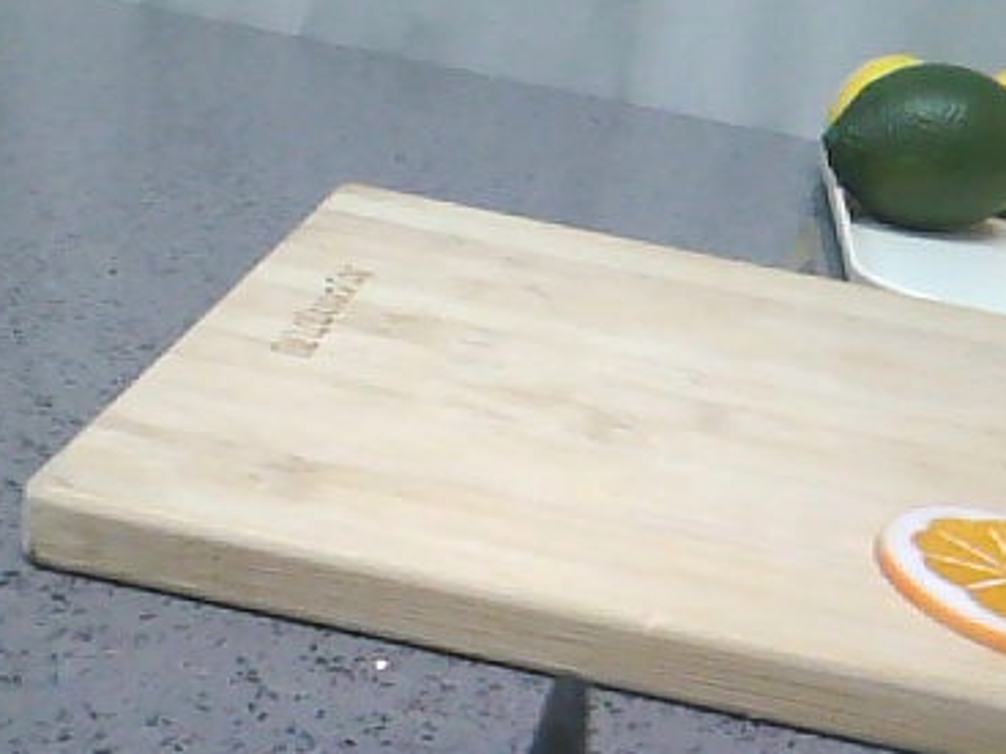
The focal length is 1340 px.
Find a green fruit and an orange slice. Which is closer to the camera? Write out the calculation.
Green fruit: at (930, 148), depth ≈ 55.2 cm
Orange slice: at (1004, 580), depth ≈ 27.2 cm
Depths: 27.2 < 55.2
Closer: orange slice
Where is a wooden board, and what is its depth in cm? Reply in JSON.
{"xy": [457, 430], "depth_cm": 30.2}
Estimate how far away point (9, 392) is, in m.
0.318
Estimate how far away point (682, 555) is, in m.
0.269
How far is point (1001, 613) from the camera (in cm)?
26.0
